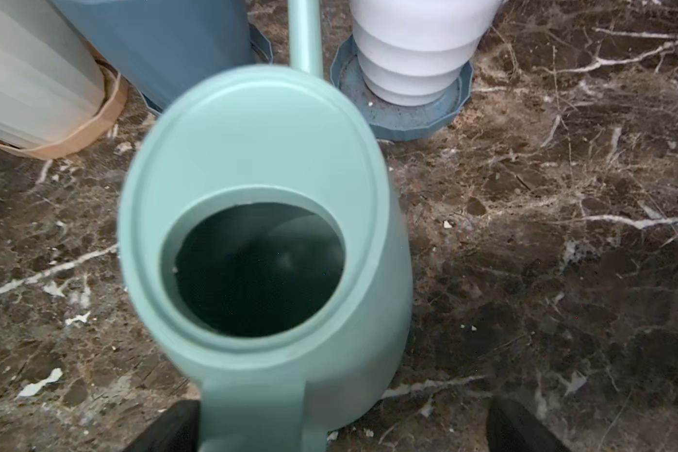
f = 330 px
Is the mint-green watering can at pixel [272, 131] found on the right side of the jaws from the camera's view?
No.
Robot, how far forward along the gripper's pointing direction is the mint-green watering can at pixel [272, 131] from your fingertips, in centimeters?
Approx. 4.0 cm.
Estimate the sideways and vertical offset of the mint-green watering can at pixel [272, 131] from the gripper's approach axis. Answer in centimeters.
2.2 cm to the left; 6.7 cm up.
